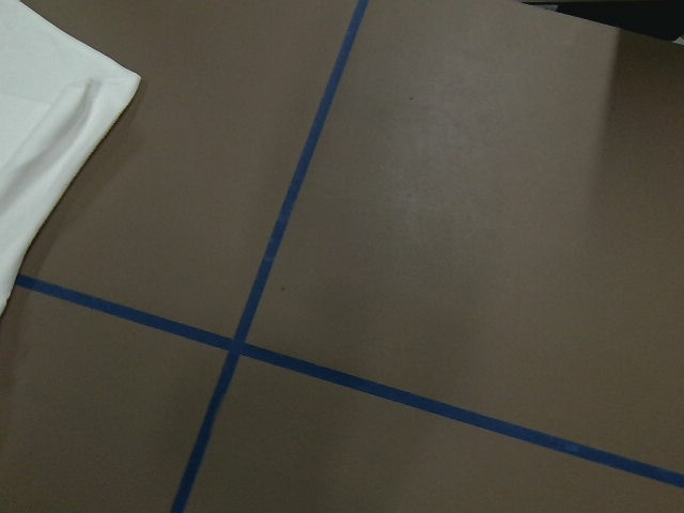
Point (186, 142) sits forty-six centimetres from the camera.
The depth of point (36, 366) is forty centimetres.
The straight-line distance between point (385, 253) and point (105, 419) is twenty-six centimetres.
Going straight from point (486, 75) to point (591, 205) covers sixteen centimetres.
Point (105, 419) is at a depth of thirty-nine centimetres.
The direct distance between point (126, 239) and point (186, 142) works out to ten centimetres.
The estimated depth of point (385, 253) from the camera is forty-three centimetres.
By my estimate, point (486, 75) is forty-eight centimetres from the camera.
